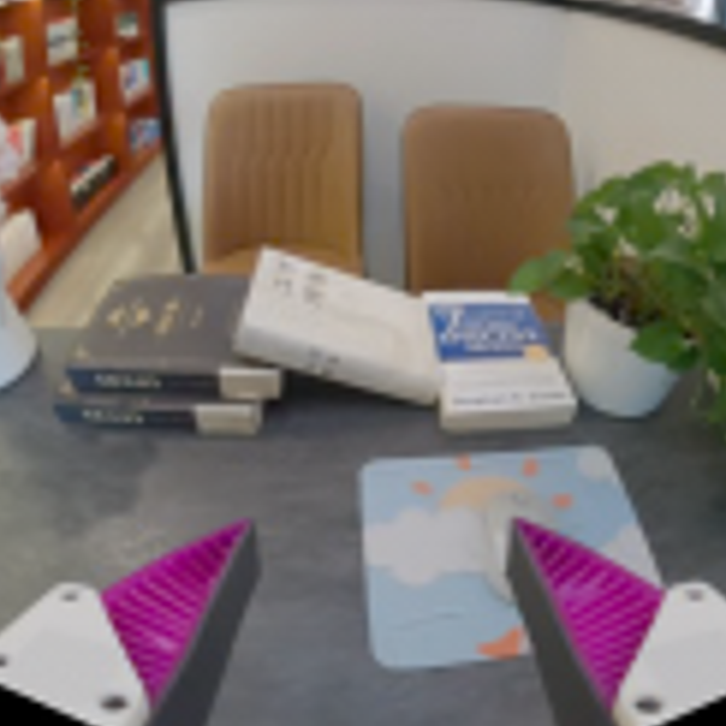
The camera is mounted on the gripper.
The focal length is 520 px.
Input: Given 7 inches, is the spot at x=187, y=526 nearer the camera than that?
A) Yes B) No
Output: B)
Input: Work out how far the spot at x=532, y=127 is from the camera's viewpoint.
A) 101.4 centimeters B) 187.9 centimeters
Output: A)
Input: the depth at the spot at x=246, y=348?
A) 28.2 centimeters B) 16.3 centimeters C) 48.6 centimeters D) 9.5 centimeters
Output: C)
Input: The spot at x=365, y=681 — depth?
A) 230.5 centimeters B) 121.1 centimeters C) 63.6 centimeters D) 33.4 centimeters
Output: D)
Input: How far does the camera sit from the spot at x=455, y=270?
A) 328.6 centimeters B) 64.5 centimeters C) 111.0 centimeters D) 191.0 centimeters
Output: C)
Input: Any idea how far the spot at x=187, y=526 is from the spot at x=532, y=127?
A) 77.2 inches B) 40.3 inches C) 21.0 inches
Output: B)
